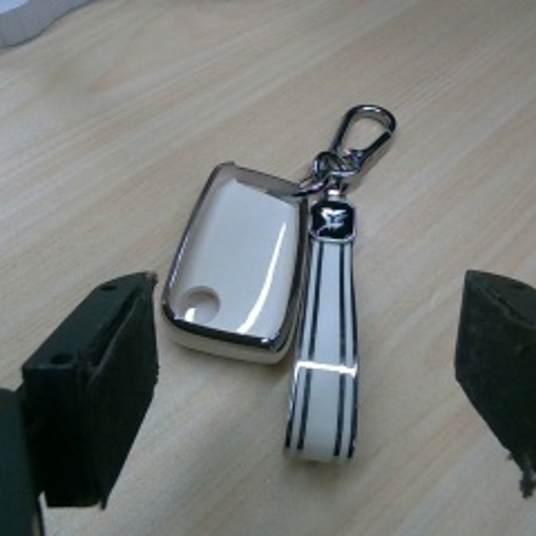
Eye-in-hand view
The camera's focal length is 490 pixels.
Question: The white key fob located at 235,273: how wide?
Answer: Around 42mm

